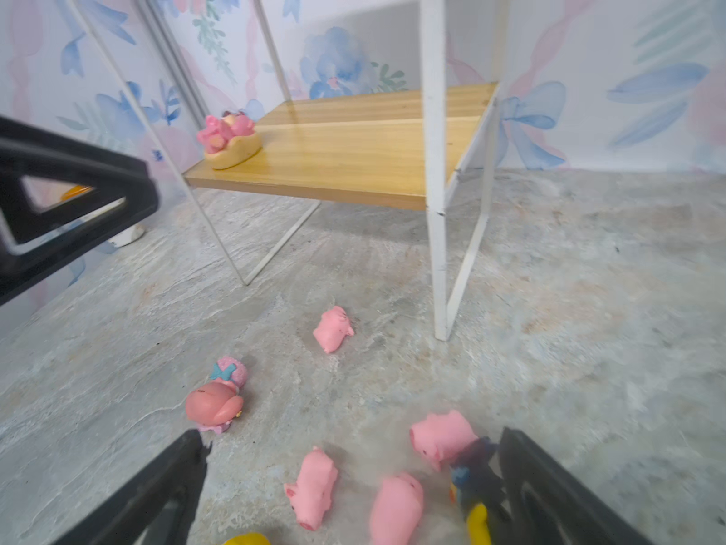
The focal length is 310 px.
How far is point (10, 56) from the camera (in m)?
0.48
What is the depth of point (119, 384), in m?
0.36
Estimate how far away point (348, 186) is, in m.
0.24
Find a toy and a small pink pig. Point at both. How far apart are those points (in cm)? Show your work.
Toy: pixel (398, 506), depth ≈ 20.6 cm
Small pink pig: pixel (308, 494), depth ≈ 21.8 cm
Difference in the image plane ≈ 6.3 cm
Depth difference = 21.8 - 20.6 = 1.2 cm
Total distance = √(difference in the image plane² + depth difference²) = √(6.3² + 1.2²) = 6.4 cm
